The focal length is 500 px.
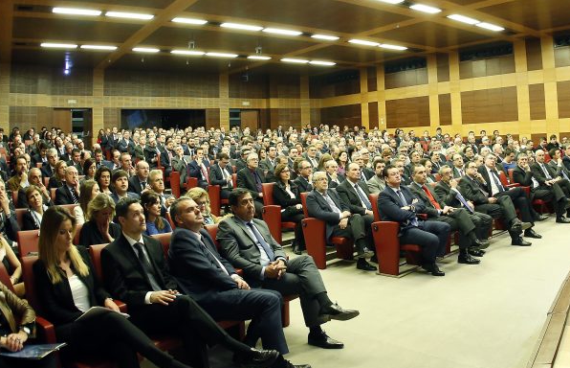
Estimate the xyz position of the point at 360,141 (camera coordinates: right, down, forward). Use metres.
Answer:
(1.81, -1.02, 11.64)

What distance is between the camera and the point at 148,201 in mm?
3668

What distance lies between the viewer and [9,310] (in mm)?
2327

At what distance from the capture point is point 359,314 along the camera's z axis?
335 cm

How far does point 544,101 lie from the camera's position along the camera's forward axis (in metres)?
13.4

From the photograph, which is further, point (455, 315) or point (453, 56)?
point (453, 56)

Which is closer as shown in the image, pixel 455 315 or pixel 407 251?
pixel 455 315

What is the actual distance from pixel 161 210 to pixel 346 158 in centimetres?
372

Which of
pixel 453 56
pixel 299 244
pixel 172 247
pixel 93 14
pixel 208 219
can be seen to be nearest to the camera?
pixel 172 247

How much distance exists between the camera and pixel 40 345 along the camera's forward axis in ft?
7.00

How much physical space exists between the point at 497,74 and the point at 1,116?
14561 mm

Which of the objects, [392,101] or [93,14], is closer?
[93,14]

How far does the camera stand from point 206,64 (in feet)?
53.6

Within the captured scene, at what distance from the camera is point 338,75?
750 inches

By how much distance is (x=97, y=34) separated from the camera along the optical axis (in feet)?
38.6

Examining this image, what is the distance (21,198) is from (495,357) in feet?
12.9

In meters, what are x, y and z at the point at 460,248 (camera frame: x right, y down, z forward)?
(1.72, 0.63, 4.76)

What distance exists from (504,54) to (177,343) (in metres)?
14.5

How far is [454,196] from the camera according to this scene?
5359 mm

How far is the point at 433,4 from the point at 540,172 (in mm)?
4783

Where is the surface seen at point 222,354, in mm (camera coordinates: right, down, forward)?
(-345, 964, 2980)

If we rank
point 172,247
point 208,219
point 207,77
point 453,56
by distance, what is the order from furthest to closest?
1. point 207,77
2. point 453,56
3. point 208,219
4. point 172,247

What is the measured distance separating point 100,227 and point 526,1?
988cm
